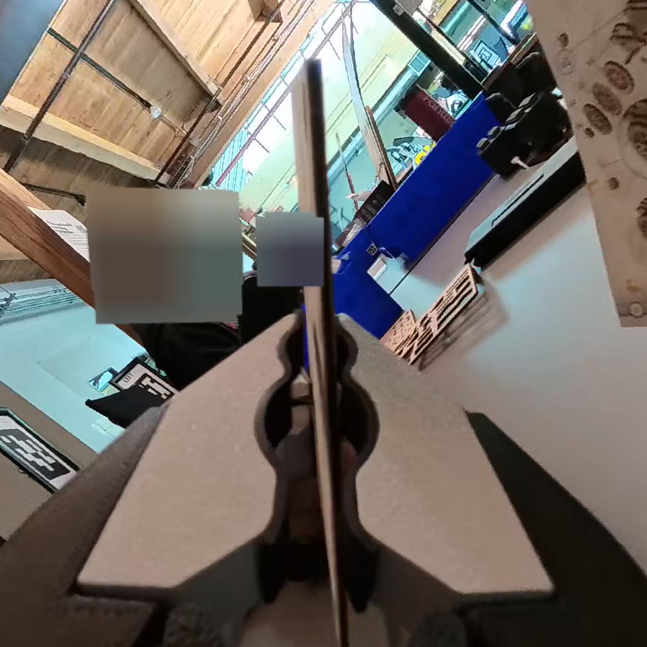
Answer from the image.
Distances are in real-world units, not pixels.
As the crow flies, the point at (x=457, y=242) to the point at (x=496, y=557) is 64.2 centimeters.
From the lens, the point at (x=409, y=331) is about 51.9 centimeters away.
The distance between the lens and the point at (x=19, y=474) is 381.1 centimeters.
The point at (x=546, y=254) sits 35.5 centimeters from the camera.
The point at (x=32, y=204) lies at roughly 205.8 centimeters from the camera.
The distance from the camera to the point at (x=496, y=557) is 6.6 centimeters.
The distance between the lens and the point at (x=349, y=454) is 25.0 centimeters.
